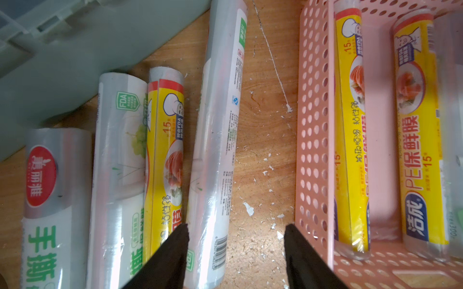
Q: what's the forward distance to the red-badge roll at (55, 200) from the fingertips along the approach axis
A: approximately 2 inches
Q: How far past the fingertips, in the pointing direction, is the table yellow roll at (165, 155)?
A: approximately 3 inches
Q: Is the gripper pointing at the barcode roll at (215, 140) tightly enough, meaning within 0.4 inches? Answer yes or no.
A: no
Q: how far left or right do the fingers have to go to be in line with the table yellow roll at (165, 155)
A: 3 inches to the left
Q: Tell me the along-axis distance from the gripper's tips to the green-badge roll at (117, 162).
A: approximately 3 inches
